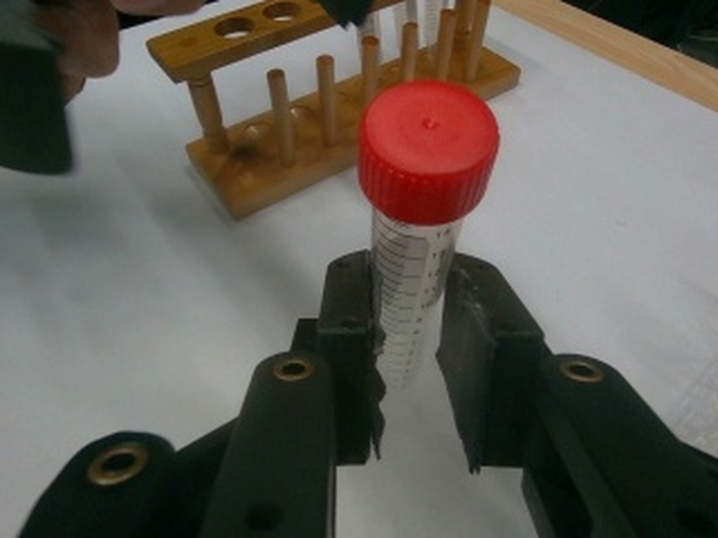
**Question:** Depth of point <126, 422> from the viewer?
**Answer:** It's 215 millimetres away.

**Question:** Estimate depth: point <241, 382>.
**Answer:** The depth is 227 millimetres.

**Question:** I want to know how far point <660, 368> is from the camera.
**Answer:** About 227 millimetres.

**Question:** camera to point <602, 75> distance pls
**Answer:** Approximately 379 millimetres.

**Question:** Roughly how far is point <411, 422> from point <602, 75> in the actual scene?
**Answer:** It's about 322 millimetres.

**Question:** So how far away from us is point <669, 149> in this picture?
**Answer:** It's roughly 323 millimetres from the lens.

